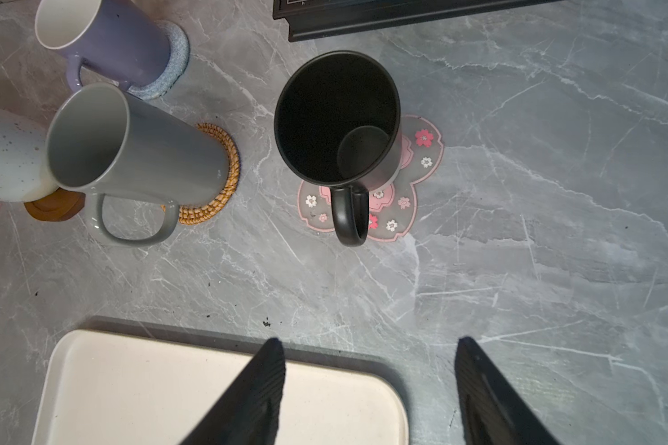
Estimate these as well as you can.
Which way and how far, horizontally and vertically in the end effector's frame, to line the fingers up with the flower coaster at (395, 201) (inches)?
Shift 1.1 in to the right and 2.3 in down.
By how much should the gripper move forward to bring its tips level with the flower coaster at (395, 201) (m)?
0.185 m from the fingertips.
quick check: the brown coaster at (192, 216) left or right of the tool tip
From what I can see, left.
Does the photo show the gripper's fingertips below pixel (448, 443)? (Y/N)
N.
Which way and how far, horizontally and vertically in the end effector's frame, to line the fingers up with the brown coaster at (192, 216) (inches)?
To center the brown coaster at (192, 216) on the tool axis, the gripper moves 7.4 in to the left and 3.7 in down.
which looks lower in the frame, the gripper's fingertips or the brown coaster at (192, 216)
The gripper's fingertips are lower in the frame.
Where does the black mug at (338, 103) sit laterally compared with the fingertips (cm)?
Around 2.2 cm to the left.
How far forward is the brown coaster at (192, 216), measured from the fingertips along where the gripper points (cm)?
Roughly 21.8 cm.
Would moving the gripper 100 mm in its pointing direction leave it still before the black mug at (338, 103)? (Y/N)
Y
